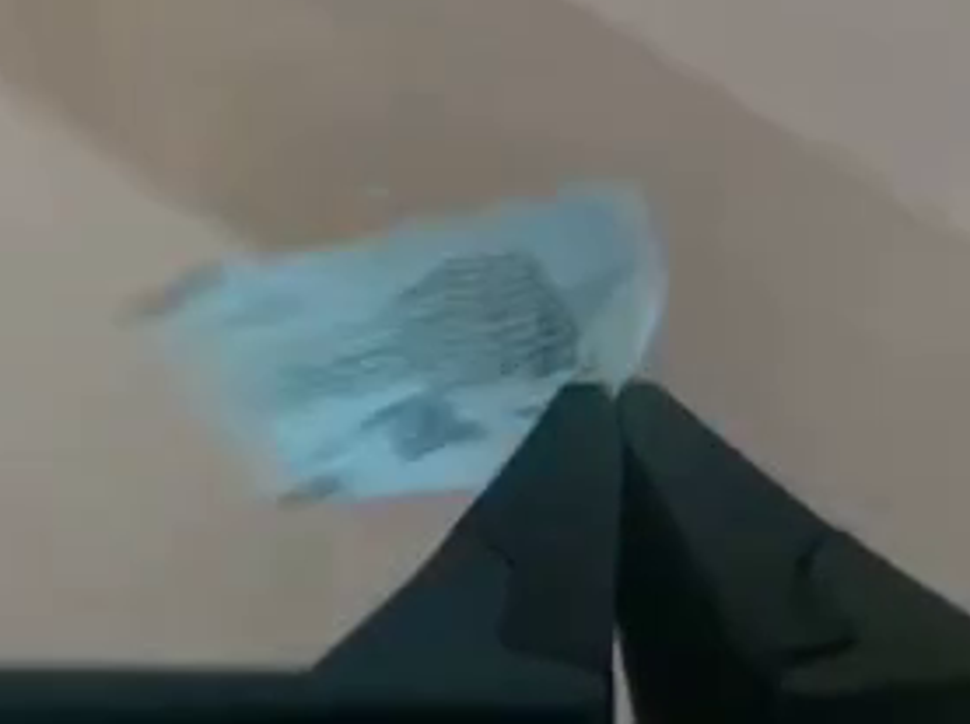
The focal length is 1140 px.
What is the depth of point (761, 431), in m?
0.127
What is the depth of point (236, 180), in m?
0.135
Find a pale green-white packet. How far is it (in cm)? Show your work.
Position in the image: (397, 341)
Edge pixels: (203, 406), (659, 310)
Size in pixels = sqrt((659 - 203)^2 + (406 - 310)^2) = 466 px
Actual size ≈ 5.5 cm
Distance from the camera = focal length * actual size / size in pixels = 1140 * 5.5 / 466 = 13.5 cm
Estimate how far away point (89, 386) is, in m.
0.138
